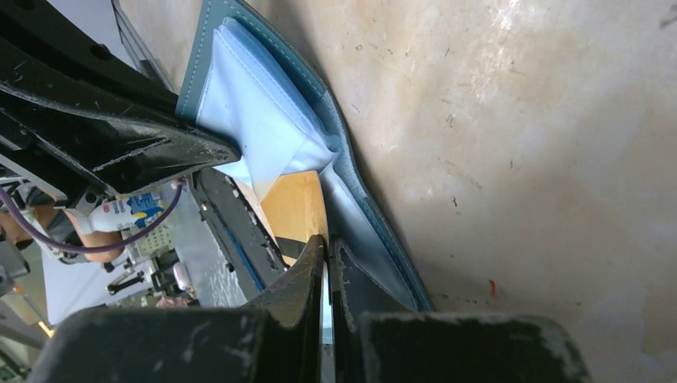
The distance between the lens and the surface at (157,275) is 272.7 centimeters.
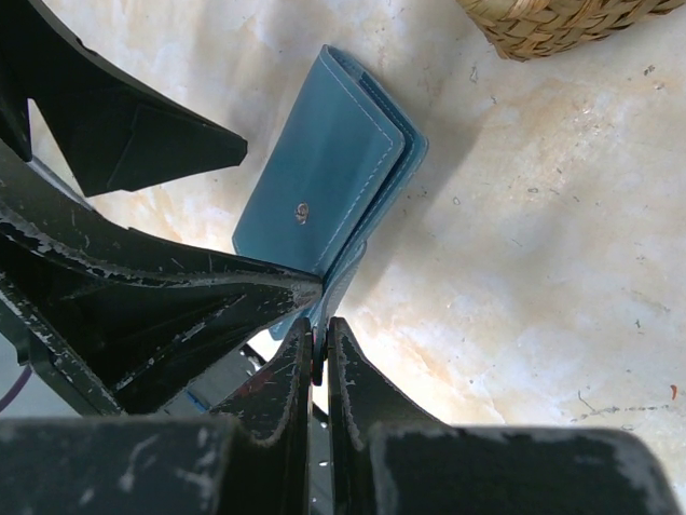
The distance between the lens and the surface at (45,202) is 9.3 centimeters.
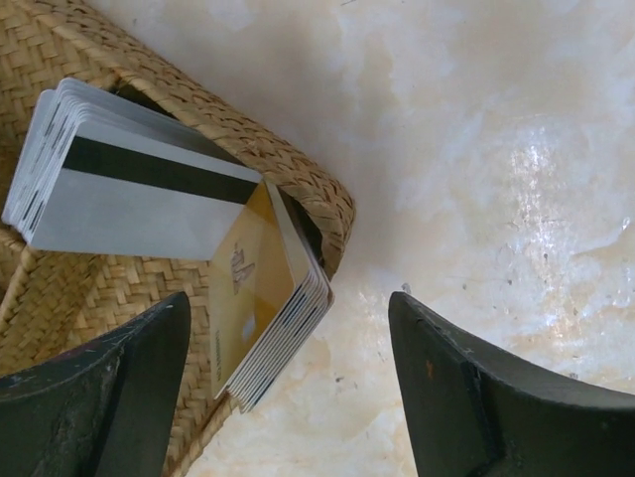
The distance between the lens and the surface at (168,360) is 11.8 centimeters.
